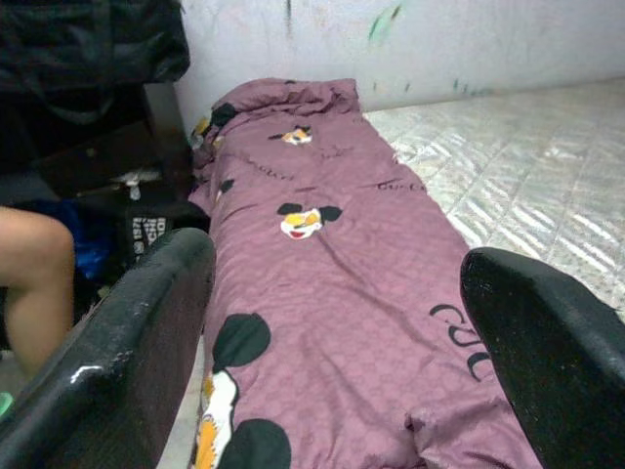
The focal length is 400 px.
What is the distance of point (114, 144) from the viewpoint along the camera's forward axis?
0.990 metres

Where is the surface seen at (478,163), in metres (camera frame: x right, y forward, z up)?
(0.417, 1.000, 0.172)

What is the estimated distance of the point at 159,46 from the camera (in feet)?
3.000

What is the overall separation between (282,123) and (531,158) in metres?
0.713

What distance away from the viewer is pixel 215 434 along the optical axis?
0.457m

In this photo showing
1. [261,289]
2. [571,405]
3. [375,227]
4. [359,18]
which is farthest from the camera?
[359,18]

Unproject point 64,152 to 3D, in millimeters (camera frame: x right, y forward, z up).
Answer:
(-612, 977, 194)

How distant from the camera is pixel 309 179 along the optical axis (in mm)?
937

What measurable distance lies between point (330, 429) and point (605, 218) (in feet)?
2.229

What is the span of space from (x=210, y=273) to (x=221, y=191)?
35.16 inches

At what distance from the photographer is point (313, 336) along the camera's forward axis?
1.765ft

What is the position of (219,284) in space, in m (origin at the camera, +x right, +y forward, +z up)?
(-0.160, 0.677, -0.091)

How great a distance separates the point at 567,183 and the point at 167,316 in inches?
39.87

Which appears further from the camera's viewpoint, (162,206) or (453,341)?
(162,206)

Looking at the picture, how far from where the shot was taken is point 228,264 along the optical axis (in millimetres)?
710

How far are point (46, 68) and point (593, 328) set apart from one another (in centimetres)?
106.7

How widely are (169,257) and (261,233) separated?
0.697 metres

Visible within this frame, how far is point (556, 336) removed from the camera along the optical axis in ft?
0.219

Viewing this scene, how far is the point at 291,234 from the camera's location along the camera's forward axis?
76.0cm

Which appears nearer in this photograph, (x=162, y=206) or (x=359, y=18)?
(x=162, y=206)

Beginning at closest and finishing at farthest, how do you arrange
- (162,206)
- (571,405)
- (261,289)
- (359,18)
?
(571,405), (261,289), (162,206), (359,18)

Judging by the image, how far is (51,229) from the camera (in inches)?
29.36

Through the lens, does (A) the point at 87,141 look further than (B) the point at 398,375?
Yes
